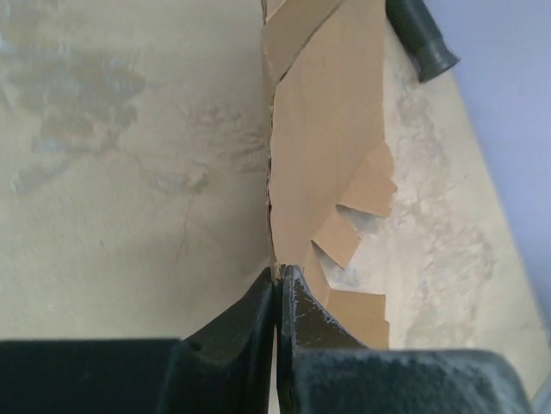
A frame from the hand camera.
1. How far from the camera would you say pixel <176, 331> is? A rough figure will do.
0.24 metres.
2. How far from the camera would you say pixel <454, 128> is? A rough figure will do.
0.52 metres.
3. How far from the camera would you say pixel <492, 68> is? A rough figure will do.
0.57 metres.
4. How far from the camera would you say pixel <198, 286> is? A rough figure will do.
0.26 metres.
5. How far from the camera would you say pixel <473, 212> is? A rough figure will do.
0.49 metres.
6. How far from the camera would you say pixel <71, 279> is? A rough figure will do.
0.22 metres.
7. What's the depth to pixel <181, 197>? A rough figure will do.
0.27 metres.
